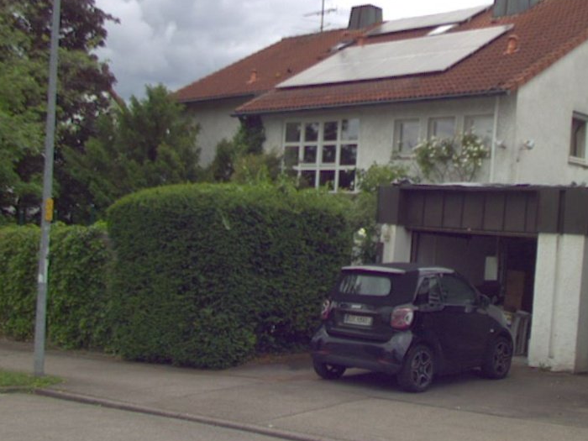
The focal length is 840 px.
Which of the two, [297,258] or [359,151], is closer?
[297,258]

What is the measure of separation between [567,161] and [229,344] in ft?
34.2

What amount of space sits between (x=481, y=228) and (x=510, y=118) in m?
4.59

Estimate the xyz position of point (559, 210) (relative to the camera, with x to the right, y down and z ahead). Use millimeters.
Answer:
(4015, -146, 12572)

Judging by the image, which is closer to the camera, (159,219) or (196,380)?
(196,380)

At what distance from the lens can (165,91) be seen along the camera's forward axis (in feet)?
84.4

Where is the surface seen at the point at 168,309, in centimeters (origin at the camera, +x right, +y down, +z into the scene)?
(-187, 130, 1252)

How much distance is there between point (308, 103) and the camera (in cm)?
2185

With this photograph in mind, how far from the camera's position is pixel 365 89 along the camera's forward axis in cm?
2113

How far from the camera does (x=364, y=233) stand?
16254mm

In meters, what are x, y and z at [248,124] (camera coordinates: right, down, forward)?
(-1.28, -2.61, 23.70)

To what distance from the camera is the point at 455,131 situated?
18.5 m

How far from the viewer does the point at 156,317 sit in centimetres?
1276

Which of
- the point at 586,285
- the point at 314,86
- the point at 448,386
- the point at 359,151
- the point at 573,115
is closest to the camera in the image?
the point at 448,386

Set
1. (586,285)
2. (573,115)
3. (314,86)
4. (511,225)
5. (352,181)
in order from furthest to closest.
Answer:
(314,86) > (352,181) > (573,115) > (511,225) > (586,285)

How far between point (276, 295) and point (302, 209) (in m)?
1.36

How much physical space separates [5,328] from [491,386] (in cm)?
1060

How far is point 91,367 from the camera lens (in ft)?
44.2

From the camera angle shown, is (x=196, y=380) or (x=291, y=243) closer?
(x=196, y=380)

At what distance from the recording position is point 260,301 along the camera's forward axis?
1266 cm

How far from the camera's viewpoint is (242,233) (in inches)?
479

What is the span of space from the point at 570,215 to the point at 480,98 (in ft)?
20.4

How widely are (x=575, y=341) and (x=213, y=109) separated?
17.7 metres
